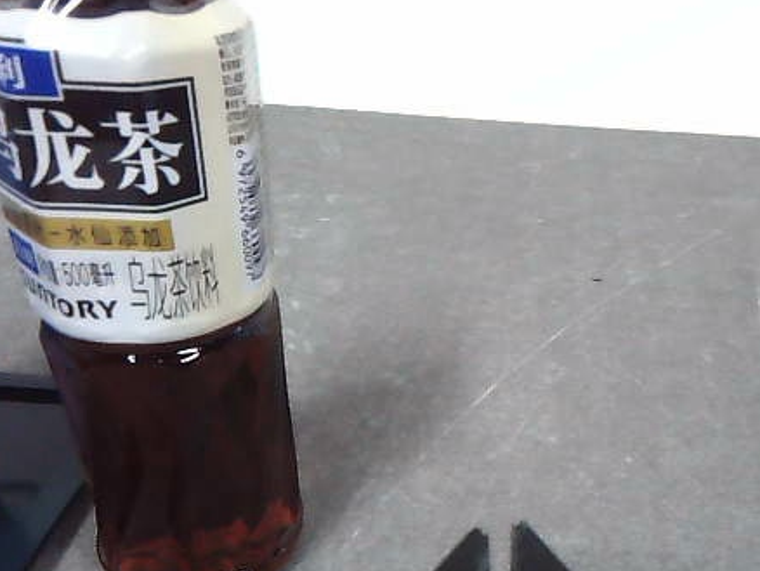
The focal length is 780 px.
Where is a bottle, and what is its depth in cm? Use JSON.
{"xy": [106, 63], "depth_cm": 15.7}
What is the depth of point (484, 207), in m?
0.522
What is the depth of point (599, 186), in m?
0.569
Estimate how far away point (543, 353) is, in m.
0.380
